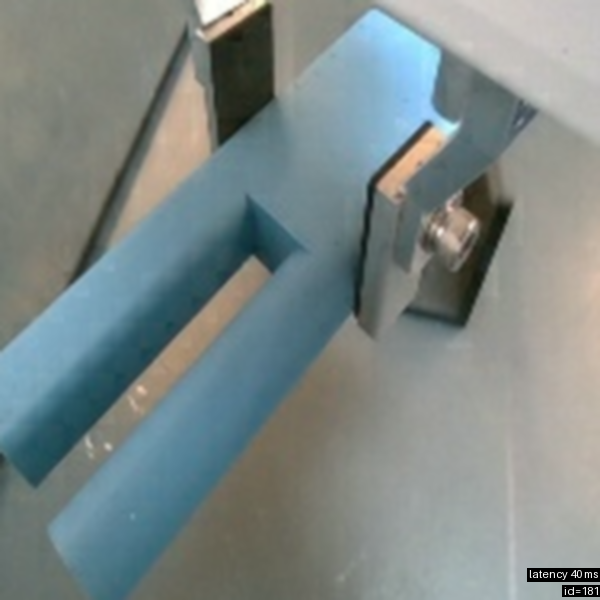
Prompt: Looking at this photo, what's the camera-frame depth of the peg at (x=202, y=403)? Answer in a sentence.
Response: The estimated depth of the peg at (x=202, y=403) from the camera is 11.3 centimeters.

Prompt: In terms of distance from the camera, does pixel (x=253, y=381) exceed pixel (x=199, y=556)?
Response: No.

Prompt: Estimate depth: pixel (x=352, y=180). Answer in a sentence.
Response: The distance between the camera and pixel (x=352, y=180) comes out to 14.1 centimeters.

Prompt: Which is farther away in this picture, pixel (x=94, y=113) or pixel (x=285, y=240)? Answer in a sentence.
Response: Of pixel (x=94, y=113) and pixel (x=285, y=240), the one with the larger depth is pixel (x=94, y=113).

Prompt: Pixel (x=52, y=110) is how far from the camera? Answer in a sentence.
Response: Looking through the camera, pixel (x=52, y=110) is about 29.7 centimeters away.

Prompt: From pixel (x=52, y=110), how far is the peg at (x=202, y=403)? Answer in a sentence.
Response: Taking depth into account, pixel (x=52, y=110) and the peg at (x=202, y=403) are 24.6 centimeters apart.

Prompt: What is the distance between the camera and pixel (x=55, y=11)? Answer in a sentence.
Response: Measured from the camera, pixel (x=55, y=11) is 31.6 centimeters away.

